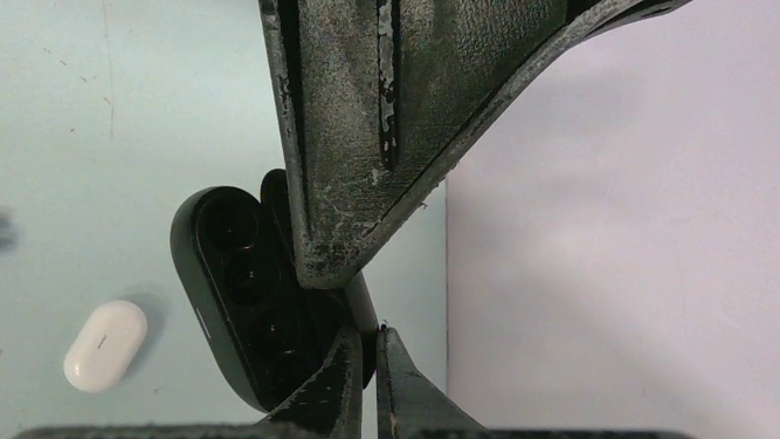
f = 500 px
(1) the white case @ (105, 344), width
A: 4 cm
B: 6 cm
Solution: A
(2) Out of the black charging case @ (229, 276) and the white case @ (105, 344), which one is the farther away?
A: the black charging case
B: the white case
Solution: B
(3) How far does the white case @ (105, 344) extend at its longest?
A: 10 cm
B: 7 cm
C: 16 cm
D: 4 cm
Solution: B
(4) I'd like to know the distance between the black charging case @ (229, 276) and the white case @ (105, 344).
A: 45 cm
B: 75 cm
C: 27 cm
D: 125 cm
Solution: C
